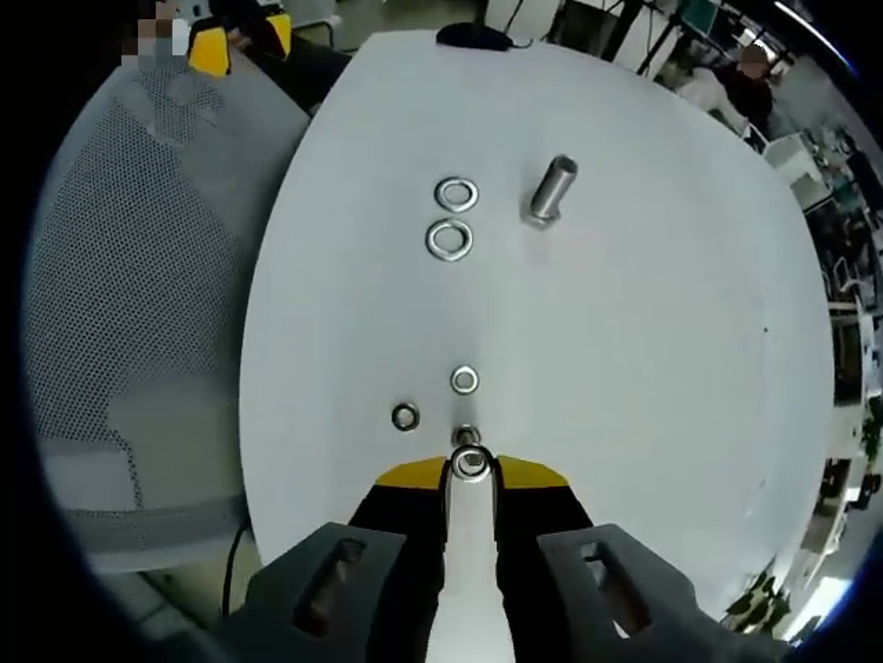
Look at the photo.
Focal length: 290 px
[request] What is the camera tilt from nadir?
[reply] 10 degrees
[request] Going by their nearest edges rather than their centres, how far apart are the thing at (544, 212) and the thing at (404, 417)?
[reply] 166 mm
